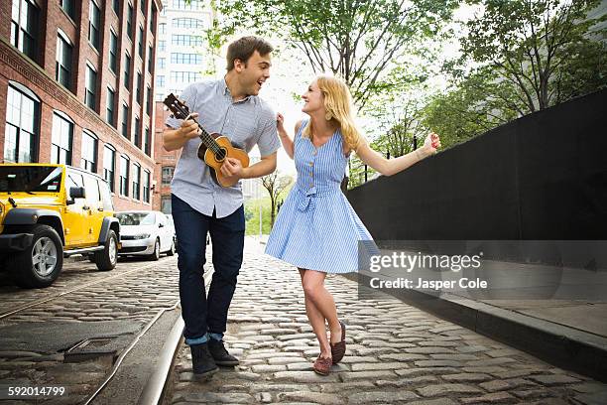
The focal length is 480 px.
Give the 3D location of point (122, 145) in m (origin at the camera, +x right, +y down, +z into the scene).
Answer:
(-10.50, -3.31, 27.83)

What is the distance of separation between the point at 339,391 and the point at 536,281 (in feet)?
13.6

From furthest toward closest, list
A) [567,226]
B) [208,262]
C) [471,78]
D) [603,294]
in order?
[471,78]
[208,262]
[567,226]
[603,294]

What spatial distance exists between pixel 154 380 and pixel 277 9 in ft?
50.3

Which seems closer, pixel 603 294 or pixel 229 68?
pixel 229 68

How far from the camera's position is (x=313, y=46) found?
57.8 ft

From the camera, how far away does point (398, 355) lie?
3.51 meters

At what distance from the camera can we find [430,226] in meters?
10.8

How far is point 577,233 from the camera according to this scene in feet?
21.4

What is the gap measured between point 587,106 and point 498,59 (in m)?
14.7

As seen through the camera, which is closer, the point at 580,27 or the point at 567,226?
the point at 567,226

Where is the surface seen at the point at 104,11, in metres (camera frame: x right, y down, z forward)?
(-10.08, -9.68, 24.31)

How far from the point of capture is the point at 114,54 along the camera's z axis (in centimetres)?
2709

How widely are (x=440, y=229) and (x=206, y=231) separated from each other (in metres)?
7.95

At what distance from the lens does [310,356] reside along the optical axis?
3.47 metres

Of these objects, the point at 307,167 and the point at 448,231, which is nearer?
the point at 307,167

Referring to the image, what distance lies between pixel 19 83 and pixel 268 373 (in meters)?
15.8

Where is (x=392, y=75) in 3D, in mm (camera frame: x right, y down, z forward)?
(3441, -4902, 18594)

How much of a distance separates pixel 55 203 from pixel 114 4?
73.2 feet

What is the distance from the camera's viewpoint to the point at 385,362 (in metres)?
3.31

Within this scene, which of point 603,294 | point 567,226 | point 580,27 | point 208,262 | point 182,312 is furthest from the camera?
point 580,27

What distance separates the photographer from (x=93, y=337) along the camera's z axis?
3.86 m

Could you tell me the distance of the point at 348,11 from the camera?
15742 millimetres
